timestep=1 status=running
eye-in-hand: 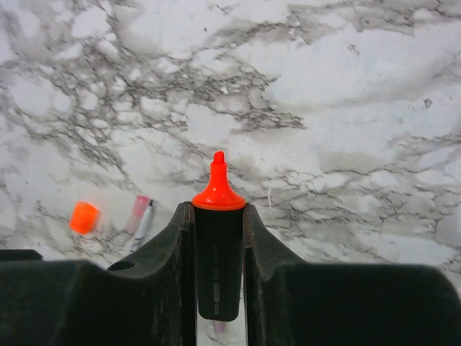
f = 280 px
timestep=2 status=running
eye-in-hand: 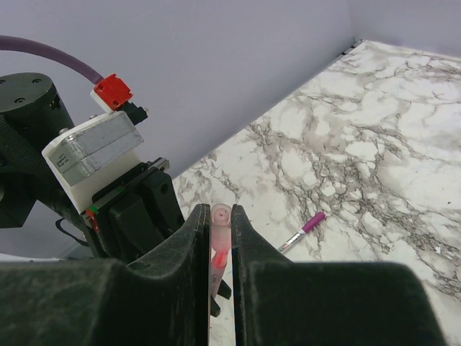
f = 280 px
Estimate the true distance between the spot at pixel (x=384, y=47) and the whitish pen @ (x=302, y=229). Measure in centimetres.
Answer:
48.8 centimeters
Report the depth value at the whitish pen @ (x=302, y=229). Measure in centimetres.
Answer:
44.7 centimeters
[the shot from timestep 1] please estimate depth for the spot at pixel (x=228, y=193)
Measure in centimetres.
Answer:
13.9 centimeters
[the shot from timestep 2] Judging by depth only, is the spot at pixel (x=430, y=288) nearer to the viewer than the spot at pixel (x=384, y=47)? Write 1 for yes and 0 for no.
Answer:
1
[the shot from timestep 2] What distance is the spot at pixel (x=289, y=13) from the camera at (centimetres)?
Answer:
64.4 centimeters
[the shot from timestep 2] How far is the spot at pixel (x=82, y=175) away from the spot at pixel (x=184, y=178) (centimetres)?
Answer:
52.2 centimeters
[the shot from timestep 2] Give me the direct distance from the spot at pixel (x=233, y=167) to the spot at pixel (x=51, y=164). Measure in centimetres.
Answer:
47.0 centimeters
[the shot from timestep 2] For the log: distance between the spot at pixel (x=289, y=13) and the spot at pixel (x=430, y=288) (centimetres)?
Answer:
60.4 centimeters
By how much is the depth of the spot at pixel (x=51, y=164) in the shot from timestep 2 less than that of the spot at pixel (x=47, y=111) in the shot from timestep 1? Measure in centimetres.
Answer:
19.1 centimeters
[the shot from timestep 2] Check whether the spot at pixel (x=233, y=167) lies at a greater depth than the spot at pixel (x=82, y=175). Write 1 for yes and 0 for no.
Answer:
1
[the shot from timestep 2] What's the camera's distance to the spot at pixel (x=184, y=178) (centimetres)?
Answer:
68.4 centimeters
